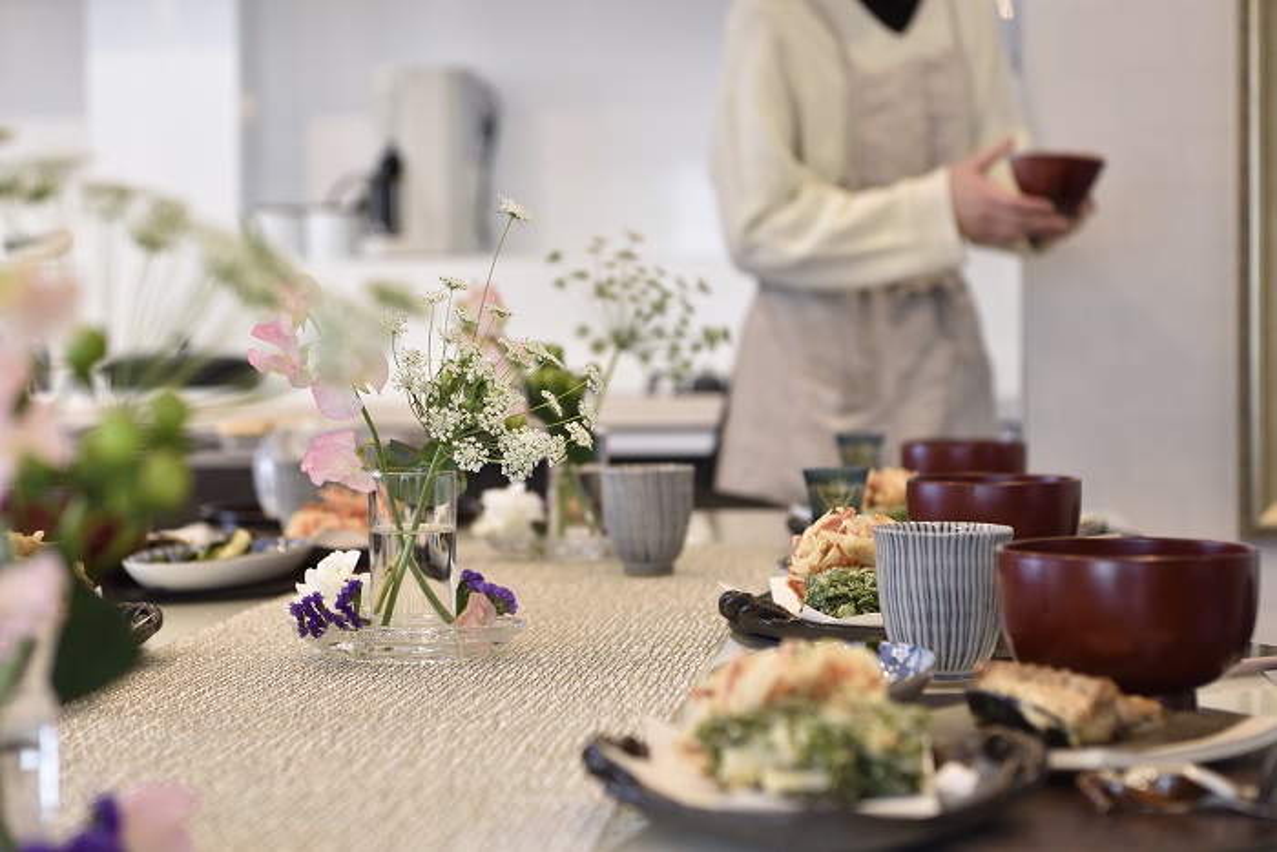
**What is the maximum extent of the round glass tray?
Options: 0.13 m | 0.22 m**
0.13 m

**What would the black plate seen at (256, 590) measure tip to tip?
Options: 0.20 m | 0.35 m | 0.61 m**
0.20 m

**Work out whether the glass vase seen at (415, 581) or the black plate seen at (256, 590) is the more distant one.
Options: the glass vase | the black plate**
the black plate

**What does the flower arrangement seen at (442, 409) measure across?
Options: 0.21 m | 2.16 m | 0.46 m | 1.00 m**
0.21 m

